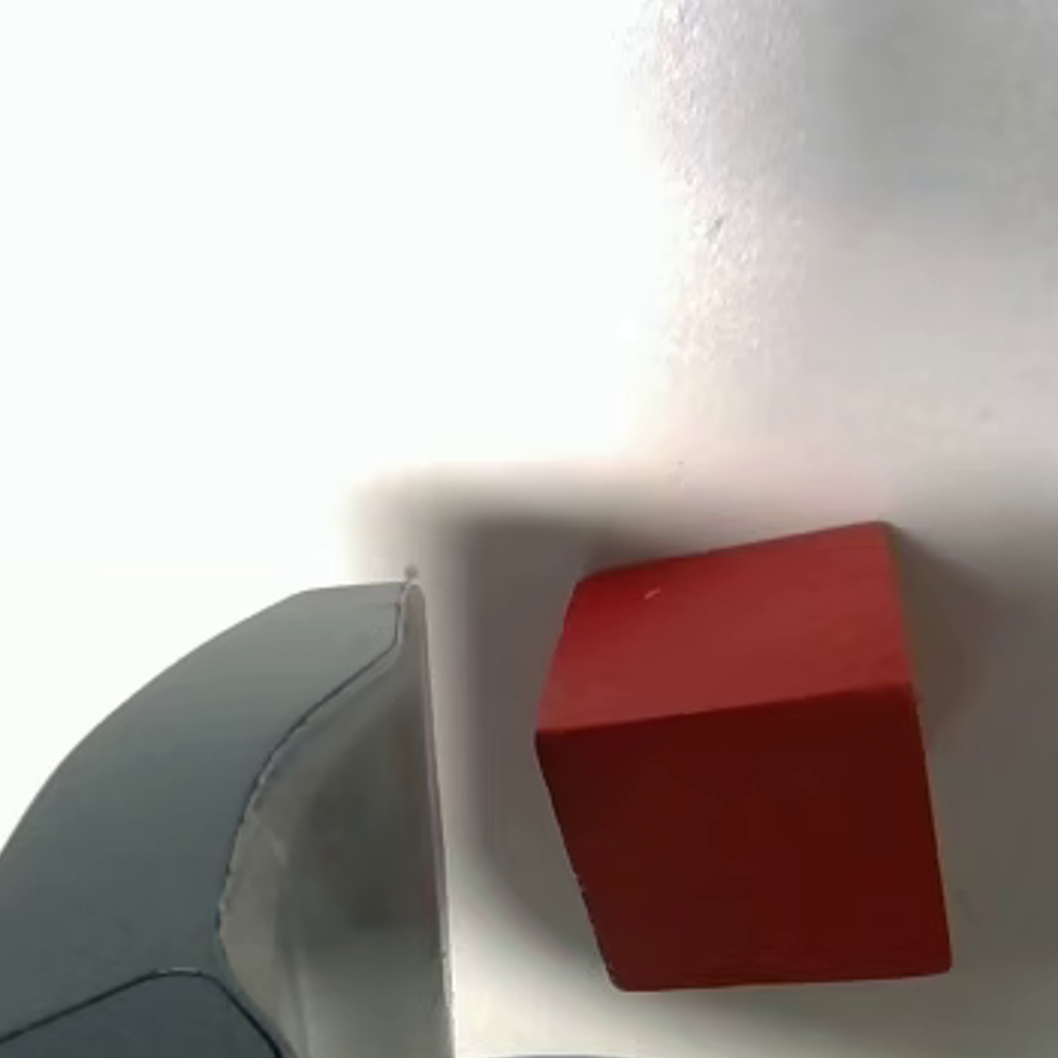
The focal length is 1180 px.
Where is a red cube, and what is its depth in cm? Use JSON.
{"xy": [730, 730], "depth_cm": 12.1}
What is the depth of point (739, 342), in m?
0.14
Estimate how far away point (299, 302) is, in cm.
15.2
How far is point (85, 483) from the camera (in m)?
0.18
